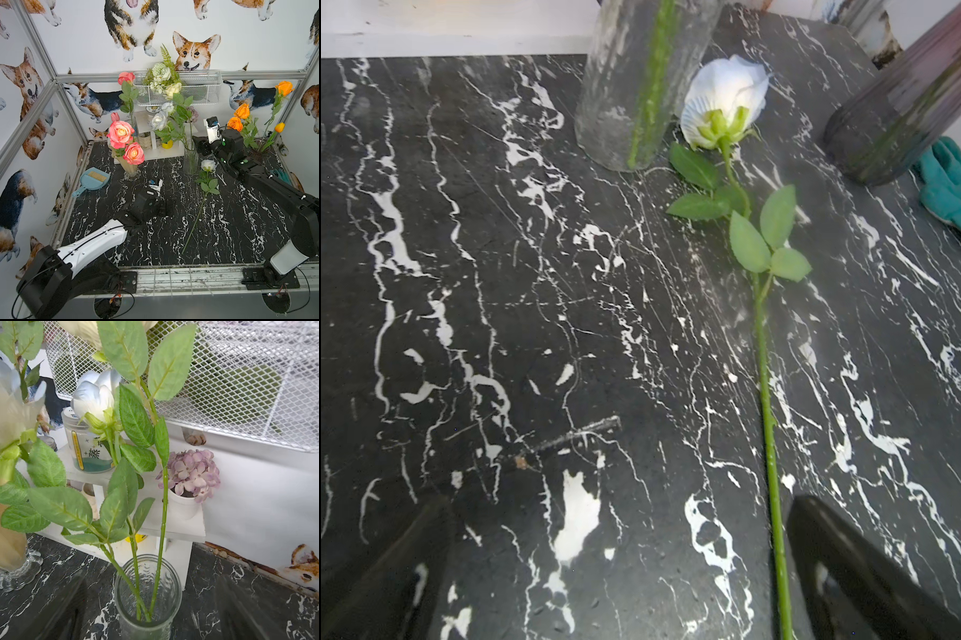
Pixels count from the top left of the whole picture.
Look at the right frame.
<question>Is the fingertip distance to the white rose seen at 763,356 shorter than 100 millimeters? Yes or no?</question>
<answer>no</answer>
